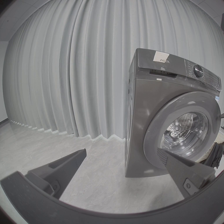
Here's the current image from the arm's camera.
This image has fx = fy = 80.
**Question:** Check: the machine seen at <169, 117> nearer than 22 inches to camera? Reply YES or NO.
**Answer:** YES

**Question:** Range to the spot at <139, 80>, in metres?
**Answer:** 0.257 metres

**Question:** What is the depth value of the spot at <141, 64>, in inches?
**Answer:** 9.0 inches

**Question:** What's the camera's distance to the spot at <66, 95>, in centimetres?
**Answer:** 85.5 centimetres

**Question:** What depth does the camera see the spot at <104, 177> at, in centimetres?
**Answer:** 50.8 centimetres

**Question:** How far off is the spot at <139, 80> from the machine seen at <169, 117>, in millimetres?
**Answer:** 195 millimetres

